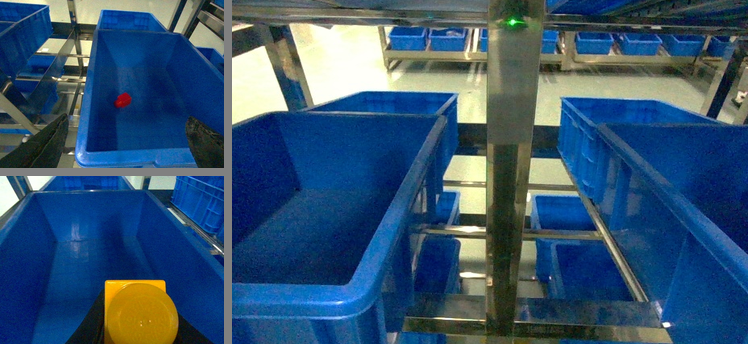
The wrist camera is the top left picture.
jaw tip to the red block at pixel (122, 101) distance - 36 centimeters
